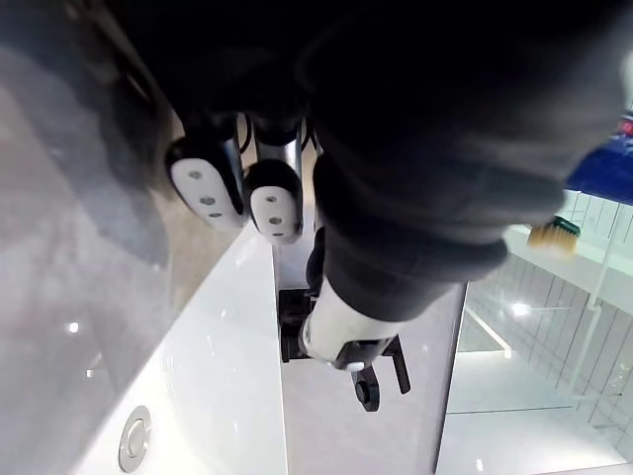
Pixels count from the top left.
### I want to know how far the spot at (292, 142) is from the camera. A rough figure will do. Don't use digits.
Ten centimetres

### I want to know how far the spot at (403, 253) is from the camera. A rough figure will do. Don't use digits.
Six centimetres

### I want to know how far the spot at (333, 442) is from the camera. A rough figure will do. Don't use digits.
Fifty-eight centimetres

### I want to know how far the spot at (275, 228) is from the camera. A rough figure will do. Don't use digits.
Eleven centimetres

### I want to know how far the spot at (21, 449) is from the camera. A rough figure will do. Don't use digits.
Six centimetres

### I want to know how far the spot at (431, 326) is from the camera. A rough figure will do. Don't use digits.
Fifty-one centimetres

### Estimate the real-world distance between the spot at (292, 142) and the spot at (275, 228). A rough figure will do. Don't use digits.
Three centimetres

